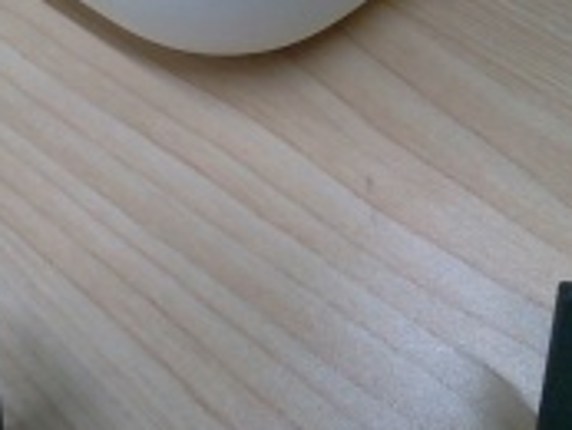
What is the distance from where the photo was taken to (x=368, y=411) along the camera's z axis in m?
0.107

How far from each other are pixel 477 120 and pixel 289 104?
0.115 ft

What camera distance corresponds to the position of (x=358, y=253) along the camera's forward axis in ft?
0.400

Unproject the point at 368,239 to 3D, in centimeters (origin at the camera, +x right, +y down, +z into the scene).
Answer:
(1.4, 0.4, 12.3)

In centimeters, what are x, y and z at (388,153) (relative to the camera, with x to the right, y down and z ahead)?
(1.8, -1.1, 13.4)

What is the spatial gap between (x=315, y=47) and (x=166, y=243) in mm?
53

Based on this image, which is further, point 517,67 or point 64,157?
point 517,67

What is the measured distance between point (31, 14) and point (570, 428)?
0.124 m

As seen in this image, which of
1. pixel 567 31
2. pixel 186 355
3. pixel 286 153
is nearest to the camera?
pixel 186 355

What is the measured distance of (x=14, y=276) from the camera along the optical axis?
0.113 m

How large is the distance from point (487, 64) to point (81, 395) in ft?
0.329

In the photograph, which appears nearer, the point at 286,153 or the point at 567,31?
the point at 286,153

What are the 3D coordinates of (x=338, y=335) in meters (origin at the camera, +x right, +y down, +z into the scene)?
(0.008, 0.019, 0.113)

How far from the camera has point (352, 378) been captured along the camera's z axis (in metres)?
0.109

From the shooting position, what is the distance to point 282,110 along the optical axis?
0.138 m

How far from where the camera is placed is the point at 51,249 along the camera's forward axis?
117 mm

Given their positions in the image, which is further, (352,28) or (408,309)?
(352,28)

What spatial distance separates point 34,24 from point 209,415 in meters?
0.089

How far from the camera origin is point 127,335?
109 millimetres

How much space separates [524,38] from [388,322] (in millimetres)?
72

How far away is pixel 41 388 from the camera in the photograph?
103mm

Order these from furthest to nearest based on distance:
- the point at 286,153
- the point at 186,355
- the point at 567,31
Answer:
the point at 567,31 → the point at 286,153 → the point at 186,355

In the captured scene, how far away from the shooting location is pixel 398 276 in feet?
0.394
